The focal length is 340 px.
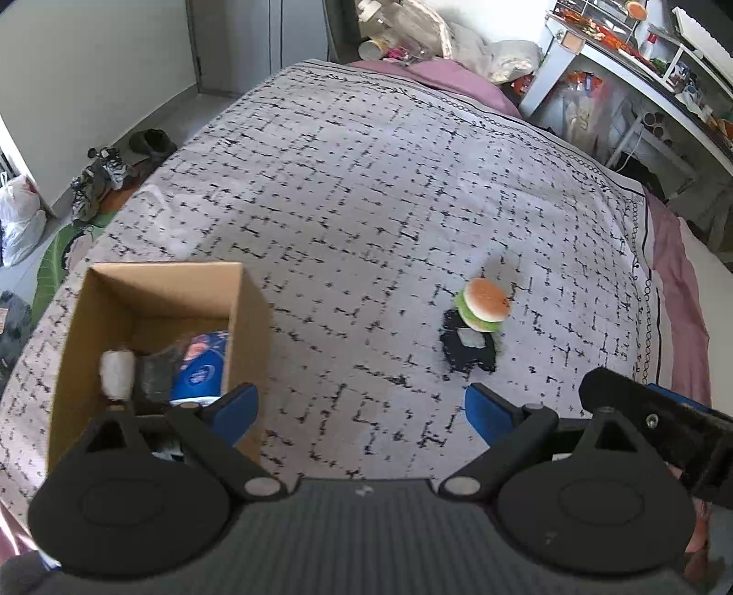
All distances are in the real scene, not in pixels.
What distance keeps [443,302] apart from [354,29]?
0.731 meters

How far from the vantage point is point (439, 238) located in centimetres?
37.2

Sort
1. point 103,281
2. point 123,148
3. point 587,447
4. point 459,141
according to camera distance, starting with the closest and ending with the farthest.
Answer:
point 587,447
point 103,281
point 459,141
point 123,148

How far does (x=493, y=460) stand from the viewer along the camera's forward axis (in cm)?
6.8

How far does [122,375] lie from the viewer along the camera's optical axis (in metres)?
0.226

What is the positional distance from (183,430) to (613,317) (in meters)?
0.455

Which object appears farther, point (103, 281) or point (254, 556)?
point (103, 281)

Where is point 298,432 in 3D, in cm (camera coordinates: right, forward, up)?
(-5.4, 27.2, -10.7)

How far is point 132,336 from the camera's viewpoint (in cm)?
28.7

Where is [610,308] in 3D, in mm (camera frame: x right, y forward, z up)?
(318, 354, -3)

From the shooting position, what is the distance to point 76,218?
83.2 cm

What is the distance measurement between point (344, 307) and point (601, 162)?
3.150ft

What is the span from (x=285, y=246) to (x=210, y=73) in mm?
1491

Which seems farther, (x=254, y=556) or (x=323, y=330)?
(x=323, y=330)

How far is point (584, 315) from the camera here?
0.343 m

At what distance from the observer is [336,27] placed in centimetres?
60.2

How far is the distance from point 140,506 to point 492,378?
11.90 inches

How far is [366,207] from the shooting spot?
0.392 meters

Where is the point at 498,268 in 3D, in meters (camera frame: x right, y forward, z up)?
(0.150, 0.357, 0.041)

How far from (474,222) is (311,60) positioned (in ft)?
1.776

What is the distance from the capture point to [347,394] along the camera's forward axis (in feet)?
0.941

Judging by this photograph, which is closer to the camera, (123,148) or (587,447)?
(587,447)

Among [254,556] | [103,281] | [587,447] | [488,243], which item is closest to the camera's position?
[254,556]
